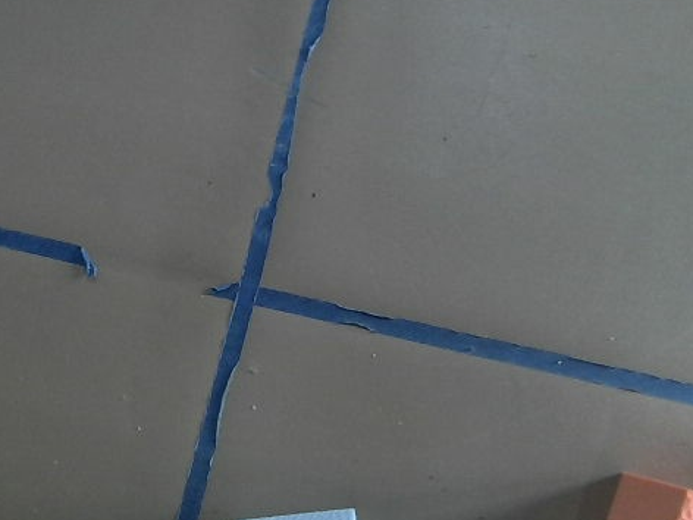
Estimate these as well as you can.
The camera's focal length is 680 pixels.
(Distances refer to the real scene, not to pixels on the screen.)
> How much is the distance from the spot at pixel (389, 125) to the spot at pixel (342, 365)?
12.5 cm
> How much is the distance from the spot at pixel (389, 2) to the spot at pixel (373, 306)?
16.4 cm
> How much is the distance from the spot at pixel (319, 254) to the spot at pixel (320, 379)?
6.2 cm
> I want to know how far the spot at pixel (319, 254) is from the camera.
34.0 cm
> How far into the scene is the spot at pixel (610, 106), counting from the camera?
35.6 cm
> is the spot at pixel (320, 379) closer than 63 cm to the camera
yes
